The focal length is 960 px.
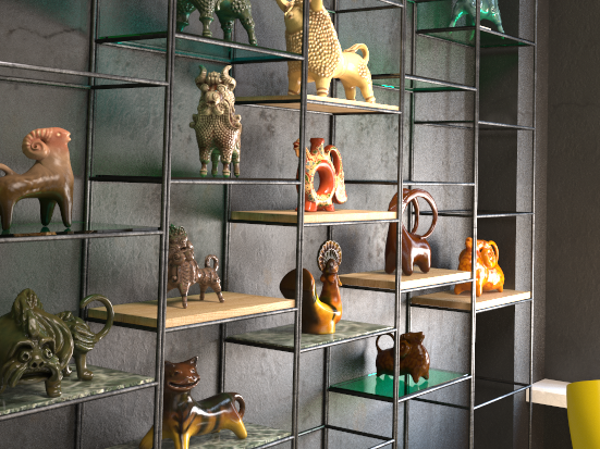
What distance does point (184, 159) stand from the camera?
2.62 meters

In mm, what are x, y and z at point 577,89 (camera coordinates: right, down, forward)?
(1172, -566, 3976)

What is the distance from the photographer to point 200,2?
2.36 m

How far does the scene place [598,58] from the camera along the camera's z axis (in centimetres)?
391

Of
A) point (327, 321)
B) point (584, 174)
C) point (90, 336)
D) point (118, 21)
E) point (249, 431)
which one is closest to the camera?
point (90, 336)

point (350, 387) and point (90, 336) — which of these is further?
point (350, 387)

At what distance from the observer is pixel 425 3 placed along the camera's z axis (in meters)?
3.58

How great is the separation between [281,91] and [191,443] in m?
1.06

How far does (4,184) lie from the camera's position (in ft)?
6.54

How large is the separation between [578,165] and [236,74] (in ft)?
6.01

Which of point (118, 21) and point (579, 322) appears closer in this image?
point (118, 21)

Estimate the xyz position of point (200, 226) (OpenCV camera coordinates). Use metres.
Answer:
(-0.27, 0.00, 2.69)

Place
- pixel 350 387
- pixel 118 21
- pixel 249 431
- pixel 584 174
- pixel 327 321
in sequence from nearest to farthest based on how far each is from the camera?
pixel 118 21 < pixel 249 431 < pixel 327 321 < pixel 350 387 < pixel 584 174

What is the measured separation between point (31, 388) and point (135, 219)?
551mm

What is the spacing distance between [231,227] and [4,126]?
2.62ft

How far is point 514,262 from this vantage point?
12.7 ft

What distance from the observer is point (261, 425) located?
2691 millimetres

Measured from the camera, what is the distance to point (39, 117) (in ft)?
7.38

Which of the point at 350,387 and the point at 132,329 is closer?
the point at 132,329

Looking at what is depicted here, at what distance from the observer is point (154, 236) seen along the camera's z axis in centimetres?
256

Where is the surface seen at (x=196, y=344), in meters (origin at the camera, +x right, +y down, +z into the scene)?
(-0.28, 0.32, 2.71)

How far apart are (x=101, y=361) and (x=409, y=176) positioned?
1.50m

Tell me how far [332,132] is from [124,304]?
996mm
